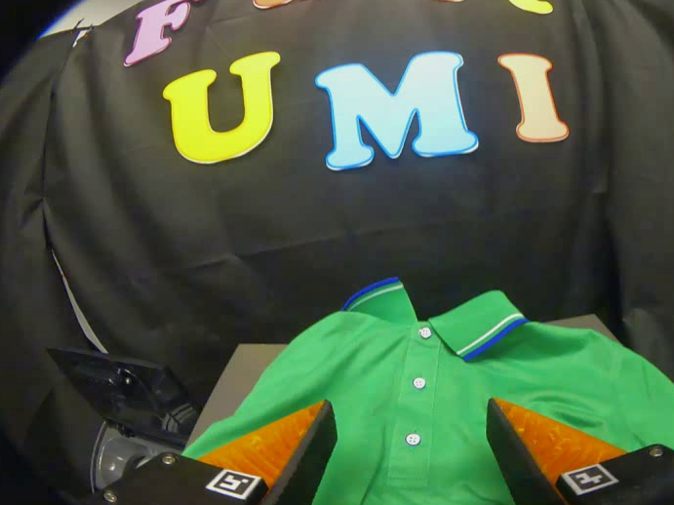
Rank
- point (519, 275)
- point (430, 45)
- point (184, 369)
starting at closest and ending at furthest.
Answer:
point (430, 45) → point (519, 275) → point (184, 369)

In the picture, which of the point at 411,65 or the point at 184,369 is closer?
the point at 411,65

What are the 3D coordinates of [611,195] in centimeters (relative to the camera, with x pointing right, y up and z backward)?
(69.1, 19.3, -59.0)

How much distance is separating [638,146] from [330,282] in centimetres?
90.3

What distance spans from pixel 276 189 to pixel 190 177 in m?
0.248

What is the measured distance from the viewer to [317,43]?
0.641 metres

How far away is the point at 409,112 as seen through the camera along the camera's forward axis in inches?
26.14

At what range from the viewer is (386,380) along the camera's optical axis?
0.626ft

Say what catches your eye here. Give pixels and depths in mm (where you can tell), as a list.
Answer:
- green polo shirt (416, 377): 182 mm
- grey tabletop (236, 377): 273 mm
- washing machine (124, 416)
- stiffer striped collar (490, 329): 190 mm

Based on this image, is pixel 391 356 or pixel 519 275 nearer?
pixel 391 356

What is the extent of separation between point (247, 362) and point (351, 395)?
5.72 inches

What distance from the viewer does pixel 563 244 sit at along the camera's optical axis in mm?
700

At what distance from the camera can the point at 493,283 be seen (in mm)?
758

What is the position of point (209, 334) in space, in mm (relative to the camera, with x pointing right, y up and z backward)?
(-385, -260, -855)

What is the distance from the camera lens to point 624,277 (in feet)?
1.885

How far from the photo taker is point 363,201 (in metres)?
0.750

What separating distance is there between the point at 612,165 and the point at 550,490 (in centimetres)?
89.4

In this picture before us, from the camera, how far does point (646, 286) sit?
51.1cm
